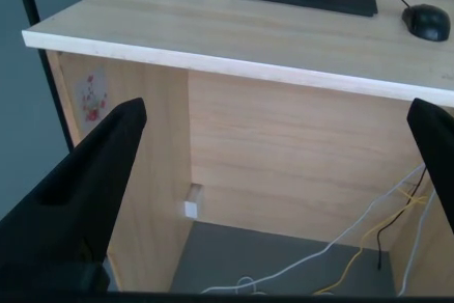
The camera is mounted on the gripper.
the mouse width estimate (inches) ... 2.5
